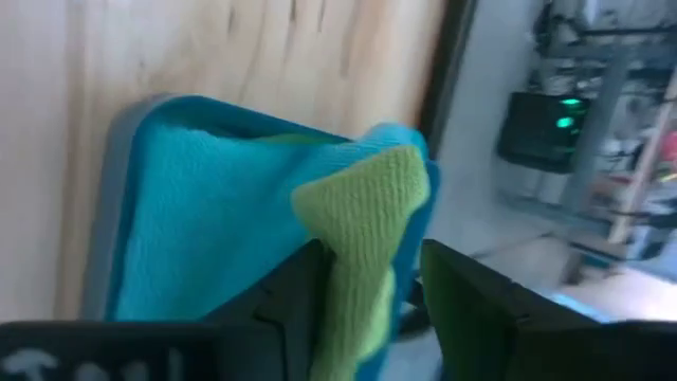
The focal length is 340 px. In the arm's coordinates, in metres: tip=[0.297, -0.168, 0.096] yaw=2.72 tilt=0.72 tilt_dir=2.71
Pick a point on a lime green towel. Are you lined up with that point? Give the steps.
Lime green towel: at (365, 213)
Spot straight below the gripper: (289, 205)
Gap right in the picture ≈ -0.008 m (as if seen from straight overhead; perspective puts the point's pixel right of the landing spot)
Gap up in the picture ≈ 0.016 m (as if seen from straight overhead; perspective puts the point's pixel below the landing spot)
Picture right, in the arm's axes = (cos(yaw), sin(yaw)) = (cos(2.72), sin(2.72)) = (-0.912, 0.409)
Picture up, in the arm's axes = (-sin(yaw), cos(yaw)) = (-0.409, -0.912)
Move = gap right × picture right + gap up × picture up = -0.008 × (-0.912, 0.409) + 0.016 × (-0.409, -0.912) = (0.001, -0.018) m
Goal = tip + move = (0.297, -0.168) + (0.001, -0.018) = (0.298, -0.186) m
Length of the move = √(0.001² + (-0.018)²) = 0.018 m
Lined up (within 0.02 m)? 0.018 < 0.02, so yes
